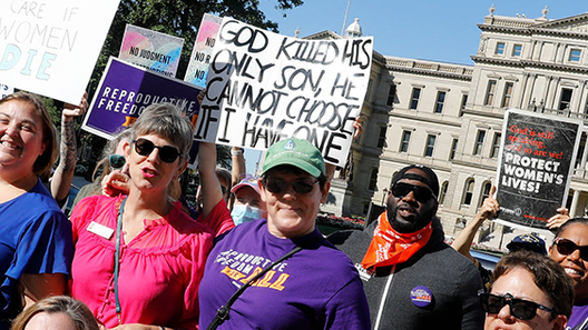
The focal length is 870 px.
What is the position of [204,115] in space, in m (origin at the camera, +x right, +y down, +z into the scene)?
(-0.64, -0.36, 6.22)

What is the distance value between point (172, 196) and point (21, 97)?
78cm

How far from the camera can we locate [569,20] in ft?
257

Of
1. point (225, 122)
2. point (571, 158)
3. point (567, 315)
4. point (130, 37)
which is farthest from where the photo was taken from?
point (130, 37)

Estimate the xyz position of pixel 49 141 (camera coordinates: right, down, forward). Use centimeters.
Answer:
(-106, -10, 372)

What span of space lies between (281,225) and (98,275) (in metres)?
0.86

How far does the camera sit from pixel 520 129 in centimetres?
889

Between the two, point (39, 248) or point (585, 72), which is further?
point (585, 72)

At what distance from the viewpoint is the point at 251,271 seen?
3188 mm

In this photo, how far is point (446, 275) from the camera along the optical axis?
3.94 m

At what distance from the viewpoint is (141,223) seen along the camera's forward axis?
367cm

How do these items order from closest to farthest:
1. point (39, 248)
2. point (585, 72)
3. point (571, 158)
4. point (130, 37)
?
point (39, 248) → point (571, 158) → point (130, 37) → point (585, 72)

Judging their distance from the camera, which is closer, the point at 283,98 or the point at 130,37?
the point at 283,98

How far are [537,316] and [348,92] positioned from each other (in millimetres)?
3581

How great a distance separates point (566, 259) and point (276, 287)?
1556 millimetres

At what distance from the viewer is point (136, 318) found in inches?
137

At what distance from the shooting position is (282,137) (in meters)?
6.25

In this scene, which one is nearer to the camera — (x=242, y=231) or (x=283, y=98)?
(x=242, y=231)

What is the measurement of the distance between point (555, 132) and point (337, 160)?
3.78m

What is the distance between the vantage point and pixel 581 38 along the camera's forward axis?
7803 cm

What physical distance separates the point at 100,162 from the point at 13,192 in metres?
1.02

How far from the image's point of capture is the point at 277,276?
3138 mm

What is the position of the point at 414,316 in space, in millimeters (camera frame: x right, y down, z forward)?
(528, 667, 3867)
